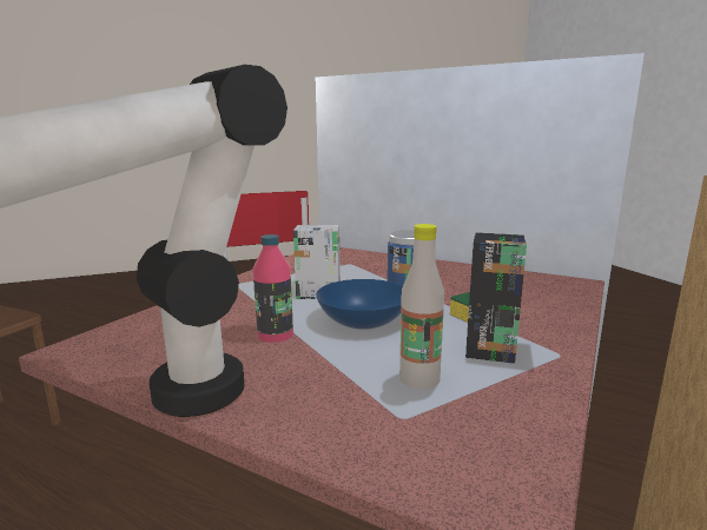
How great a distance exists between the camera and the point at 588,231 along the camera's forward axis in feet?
3.787

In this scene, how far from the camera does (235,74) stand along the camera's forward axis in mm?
550

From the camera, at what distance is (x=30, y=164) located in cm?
39.9

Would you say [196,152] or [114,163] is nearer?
[114,163]

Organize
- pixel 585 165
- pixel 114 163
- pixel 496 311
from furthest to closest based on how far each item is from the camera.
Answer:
pixel 585 165 > pixel 496 311 > pixel 114 163

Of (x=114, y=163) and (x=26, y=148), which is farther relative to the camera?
(x=114, y=163)

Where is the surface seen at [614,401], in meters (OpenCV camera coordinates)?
(1.116, 0.582, 1.987)

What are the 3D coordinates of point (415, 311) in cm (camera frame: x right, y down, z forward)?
(8.5, 6.4, 63.7)

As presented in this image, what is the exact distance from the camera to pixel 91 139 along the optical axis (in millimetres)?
437

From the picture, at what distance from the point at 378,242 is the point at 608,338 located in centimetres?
182.0

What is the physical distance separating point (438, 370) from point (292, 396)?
0.695ft

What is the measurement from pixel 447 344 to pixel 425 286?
0.216 m

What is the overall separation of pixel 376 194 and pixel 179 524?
1142mm

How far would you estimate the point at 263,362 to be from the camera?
2.454 ft

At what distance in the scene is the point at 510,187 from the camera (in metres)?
1.219

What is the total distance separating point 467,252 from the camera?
1319 millimetres

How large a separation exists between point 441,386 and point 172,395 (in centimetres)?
36.6

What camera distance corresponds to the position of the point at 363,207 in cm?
144.6

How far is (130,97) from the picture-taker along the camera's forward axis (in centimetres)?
48.6

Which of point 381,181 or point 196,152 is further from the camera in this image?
point 381,181

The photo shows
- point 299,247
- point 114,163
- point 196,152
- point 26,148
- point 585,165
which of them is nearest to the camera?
point 26,148

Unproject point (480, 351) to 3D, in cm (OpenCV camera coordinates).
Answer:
(20.3, 13.9, 74.7)

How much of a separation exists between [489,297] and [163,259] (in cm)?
47.2
